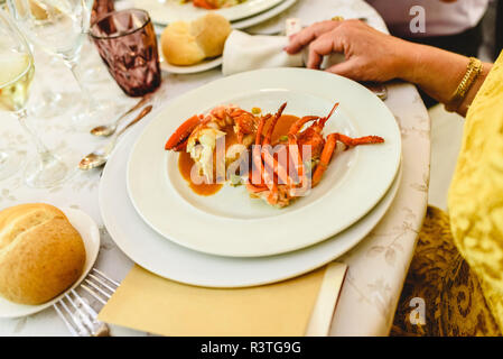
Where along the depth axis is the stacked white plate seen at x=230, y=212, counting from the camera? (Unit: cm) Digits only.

50.6

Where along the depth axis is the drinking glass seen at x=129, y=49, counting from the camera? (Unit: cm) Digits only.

64.6

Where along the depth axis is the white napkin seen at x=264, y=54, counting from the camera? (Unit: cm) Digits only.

66.8

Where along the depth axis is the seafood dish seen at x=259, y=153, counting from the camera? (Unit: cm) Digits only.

51.7

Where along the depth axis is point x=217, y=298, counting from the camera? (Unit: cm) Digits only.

43.7

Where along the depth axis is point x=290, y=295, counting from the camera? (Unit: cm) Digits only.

43.0

